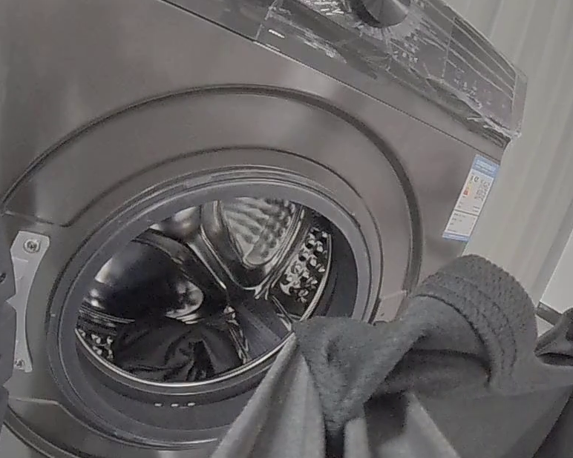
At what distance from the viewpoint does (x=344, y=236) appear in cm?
38.3

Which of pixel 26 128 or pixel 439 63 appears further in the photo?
pixel 439 63

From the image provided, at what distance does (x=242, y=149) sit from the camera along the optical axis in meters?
0.299

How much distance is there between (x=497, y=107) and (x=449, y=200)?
0.412 ft

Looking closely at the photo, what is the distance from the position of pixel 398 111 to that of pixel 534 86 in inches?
55.50

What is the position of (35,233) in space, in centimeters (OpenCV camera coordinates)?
(-18.1, 1.1, 25.8)

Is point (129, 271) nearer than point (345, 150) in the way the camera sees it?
No

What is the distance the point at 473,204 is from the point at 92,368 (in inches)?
18.67

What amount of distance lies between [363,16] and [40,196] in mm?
275

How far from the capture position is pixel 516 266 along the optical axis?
1867 mm

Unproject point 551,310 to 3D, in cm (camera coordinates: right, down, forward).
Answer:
(164.9, 60.7, 216.0)

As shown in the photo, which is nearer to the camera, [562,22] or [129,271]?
[129,271]

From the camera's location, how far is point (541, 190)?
5.499ft

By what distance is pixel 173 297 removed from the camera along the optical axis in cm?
69.1

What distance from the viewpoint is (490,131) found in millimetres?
414

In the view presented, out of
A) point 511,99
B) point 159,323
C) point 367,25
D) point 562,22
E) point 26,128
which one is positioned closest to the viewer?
point 26,128

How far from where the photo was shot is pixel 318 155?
1.092 ft

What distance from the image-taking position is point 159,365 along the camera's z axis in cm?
49.4

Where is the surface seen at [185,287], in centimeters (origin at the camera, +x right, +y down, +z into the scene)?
(-17.8, 10.8, 69.3)

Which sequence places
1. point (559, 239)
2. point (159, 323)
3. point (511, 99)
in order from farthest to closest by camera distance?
1. point (559, 239)
2. point (159, 323)
3. point (511, 99)

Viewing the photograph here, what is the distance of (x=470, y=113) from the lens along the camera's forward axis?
37.8cm

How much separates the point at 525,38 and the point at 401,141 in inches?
50.54

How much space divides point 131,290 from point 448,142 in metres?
0.545
